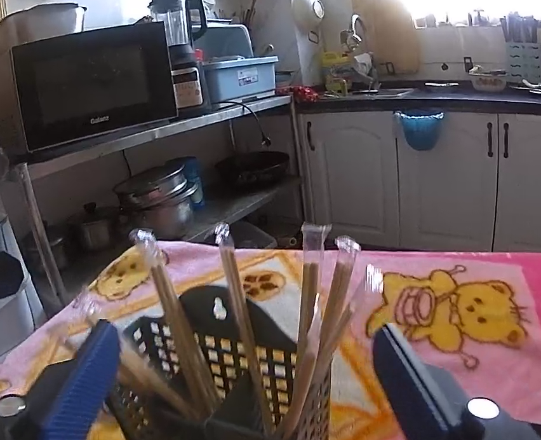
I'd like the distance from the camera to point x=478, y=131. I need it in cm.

I'd say 126.6 centimetres.

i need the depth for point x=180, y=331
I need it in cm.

Close to 28.5 centimetres.

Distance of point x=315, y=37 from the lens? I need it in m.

I'd say 1.955 metres.

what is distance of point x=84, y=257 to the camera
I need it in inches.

Approximately 43.6 inches.

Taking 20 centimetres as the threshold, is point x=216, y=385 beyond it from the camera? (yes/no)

Yes.

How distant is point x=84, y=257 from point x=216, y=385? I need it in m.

My estimate is 0.954 metres.

